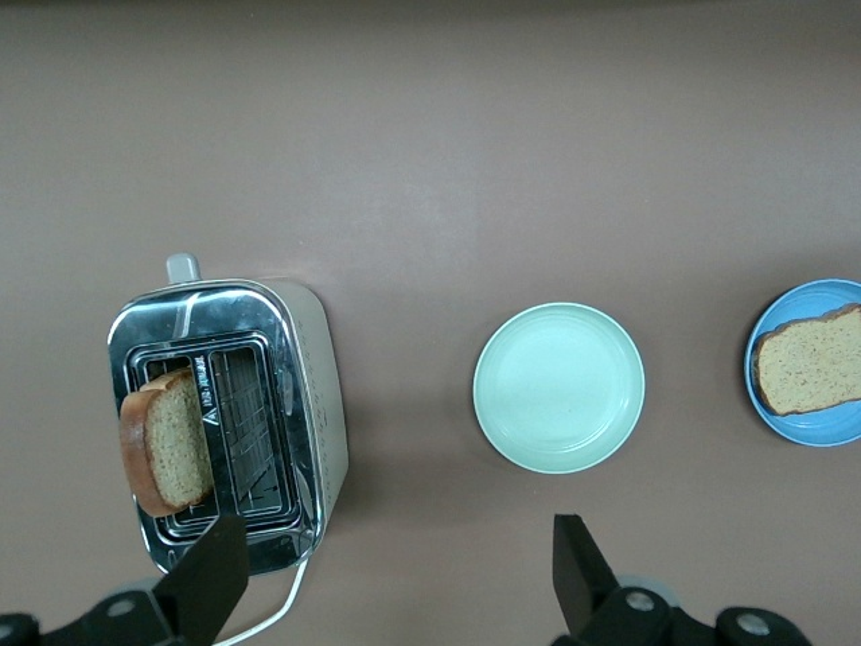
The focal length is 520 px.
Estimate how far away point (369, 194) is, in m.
0.589
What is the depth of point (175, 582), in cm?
11.5
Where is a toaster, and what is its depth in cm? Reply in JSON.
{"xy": [252, 339], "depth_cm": 41.5}
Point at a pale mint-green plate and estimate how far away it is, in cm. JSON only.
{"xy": [560, 380], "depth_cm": 60.9}
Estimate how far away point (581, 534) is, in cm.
13.4
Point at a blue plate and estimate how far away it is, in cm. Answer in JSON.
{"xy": [829, 427], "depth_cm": 62.3}
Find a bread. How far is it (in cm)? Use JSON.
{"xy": [166, 456], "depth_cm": 39.2}
